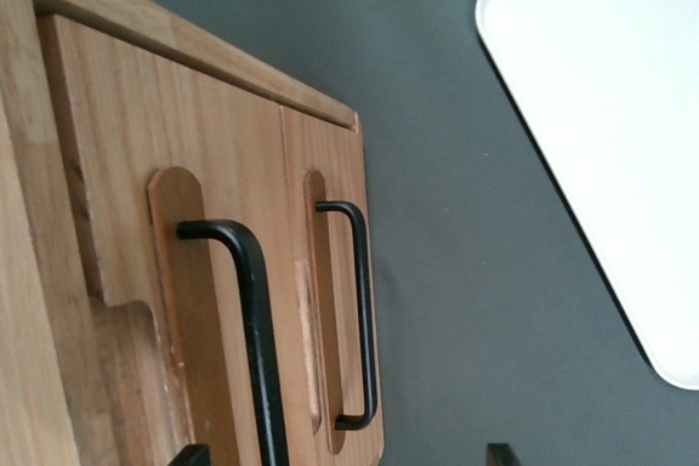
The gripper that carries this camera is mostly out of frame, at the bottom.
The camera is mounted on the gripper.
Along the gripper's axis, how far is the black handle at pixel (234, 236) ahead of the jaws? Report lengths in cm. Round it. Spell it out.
Three centimetres
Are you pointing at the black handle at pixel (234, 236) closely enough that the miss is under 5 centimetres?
No
